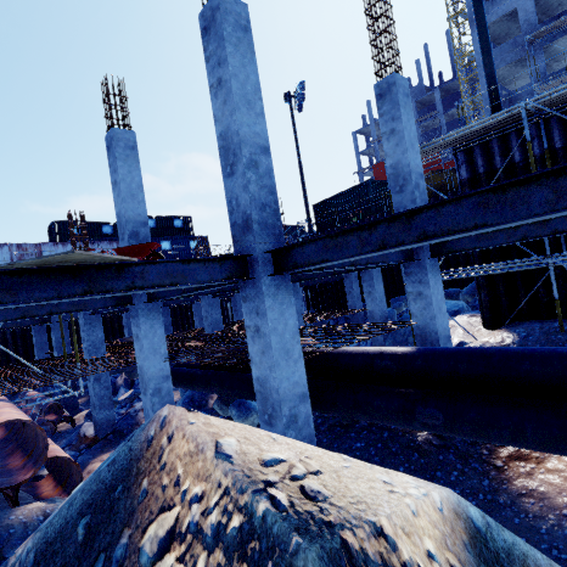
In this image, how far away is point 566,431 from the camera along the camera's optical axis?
196 inches

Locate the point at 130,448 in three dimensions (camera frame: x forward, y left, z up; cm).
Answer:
(211, 84, -90)

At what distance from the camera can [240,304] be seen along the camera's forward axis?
78.3ft

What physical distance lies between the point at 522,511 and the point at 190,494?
6601 millimetres

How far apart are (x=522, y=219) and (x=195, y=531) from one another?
341cm

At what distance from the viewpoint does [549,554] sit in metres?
5.46

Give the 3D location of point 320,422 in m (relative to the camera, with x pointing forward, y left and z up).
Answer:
(9.65, -0.90, -3.43)

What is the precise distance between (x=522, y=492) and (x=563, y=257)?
5899mm

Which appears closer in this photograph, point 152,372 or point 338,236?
point 338,236

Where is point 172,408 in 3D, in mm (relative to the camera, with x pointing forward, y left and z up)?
(2099, 608, -676)

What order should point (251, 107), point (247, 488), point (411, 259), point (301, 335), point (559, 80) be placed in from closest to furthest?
1. point (247, 488)
2. point (251, 107)
3. point (411, 259)
4. point (301, 335)
5. point (559, 80)

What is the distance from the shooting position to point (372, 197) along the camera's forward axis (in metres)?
25.9

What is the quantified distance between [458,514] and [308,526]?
3.10 feet

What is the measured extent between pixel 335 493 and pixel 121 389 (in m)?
20.0

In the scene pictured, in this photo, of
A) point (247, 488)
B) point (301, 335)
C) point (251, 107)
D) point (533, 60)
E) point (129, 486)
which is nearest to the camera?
point (247, 488)

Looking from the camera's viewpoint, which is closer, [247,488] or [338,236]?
[247,488]

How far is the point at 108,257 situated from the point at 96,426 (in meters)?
11.5

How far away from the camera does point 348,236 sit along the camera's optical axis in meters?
4.97

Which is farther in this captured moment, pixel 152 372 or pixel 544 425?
pixel 152 372

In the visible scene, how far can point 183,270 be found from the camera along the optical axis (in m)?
5.36

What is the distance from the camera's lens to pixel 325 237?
525 cm

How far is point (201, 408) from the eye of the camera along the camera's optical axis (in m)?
13.7

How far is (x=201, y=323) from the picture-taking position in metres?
27.5
